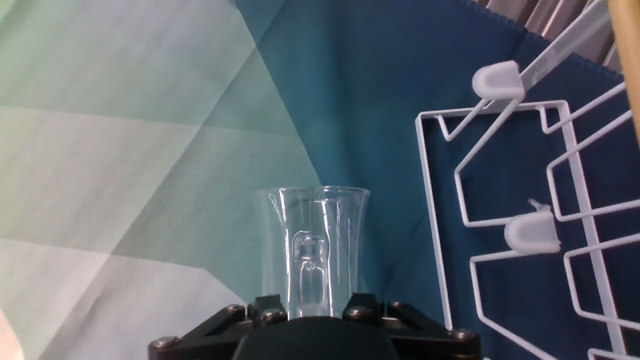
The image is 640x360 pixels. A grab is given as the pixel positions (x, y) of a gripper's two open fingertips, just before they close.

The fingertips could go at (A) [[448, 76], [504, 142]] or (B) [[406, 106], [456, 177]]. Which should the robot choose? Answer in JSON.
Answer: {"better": "A", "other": "misses"}

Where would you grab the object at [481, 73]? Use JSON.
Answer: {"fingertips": [[446, 141], [533, 87]]}

